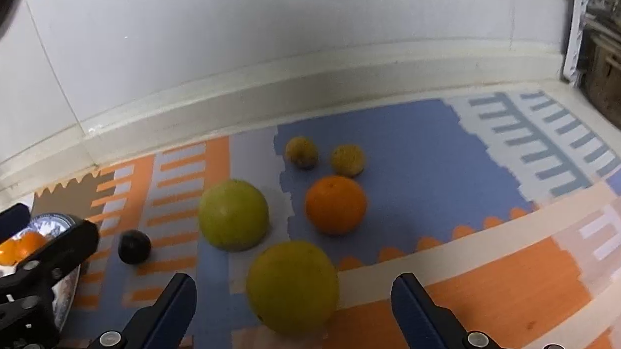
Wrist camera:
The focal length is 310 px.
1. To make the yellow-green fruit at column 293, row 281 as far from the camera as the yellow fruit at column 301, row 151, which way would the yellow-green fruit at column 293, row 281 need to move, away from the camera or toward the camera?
Away from the camera.
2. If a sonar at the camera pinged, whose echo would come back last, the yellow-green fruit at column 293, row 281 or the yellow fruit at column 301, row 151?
The yellow fruit.
